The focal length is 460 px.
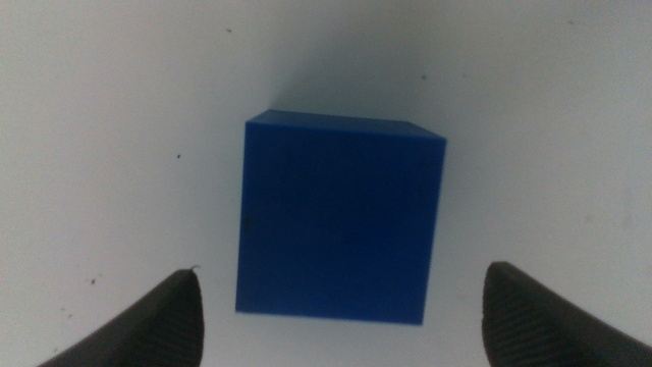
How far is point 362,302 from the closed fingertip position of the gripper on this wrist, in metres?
0.012

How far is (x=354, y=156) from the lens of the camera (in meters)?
0.119

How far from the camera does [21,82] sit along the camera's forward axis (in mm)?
160

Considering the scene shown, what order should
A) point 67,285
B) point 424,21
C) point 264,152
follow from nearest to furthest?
point 264,152 < point 424,21 < point 67,285

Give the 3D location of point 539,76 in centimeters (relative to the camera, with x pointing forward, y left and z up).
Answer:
(16.3, -7.3, 3.8)

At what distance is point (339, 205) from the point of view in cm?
12.2

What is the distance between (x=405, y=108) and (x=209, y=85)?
0.070m

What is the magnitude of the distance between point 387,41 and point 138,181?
10.3cm

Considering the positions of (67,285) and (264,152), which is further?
(67,285)

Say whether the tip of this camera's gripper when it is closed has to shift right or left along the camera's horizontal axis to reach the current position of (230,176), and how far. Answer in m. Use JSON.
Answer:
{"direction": "left", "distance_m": 0.041}

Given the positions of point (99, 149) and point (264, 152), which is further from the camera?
point (99, 149)

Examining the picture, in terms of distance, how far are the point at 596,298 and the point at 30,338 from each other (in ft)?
0.736

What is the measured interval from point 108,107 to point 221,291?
8.0 cm

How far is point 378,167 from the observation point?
0.120 m

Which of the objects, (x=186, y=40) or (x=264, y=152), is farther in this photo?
(x=186, y=40)

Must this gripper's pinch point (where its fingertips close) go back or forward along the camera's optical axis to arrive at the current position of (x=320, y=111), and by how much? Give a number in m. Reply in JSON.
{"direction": "forward", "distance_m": 0.045}

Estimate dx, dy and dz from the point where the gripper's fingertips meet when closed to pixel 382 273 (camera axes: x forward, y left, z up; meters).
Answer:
(0.009, -0.010, 0.004)

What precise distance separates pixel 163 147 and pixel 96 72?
3.3 cm

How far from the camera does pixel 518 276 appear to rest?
0.349 feet

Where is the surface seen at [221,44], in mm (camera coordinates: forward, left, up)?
(159, 38, 49)

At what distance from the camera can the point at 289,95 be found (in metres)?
0.162

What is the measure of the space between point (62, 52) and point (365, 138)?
0.114 metres

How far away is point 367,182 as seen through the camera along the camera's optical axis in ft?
0.396

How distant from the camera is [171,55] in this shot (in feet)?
0.524

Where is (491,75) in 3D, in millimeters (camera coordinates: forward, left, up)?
(162, -56, 39)

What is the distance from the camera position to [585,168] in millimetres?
171

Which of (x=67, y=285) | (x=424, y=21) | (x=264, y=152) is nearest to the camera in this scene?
(x=264, y=152)
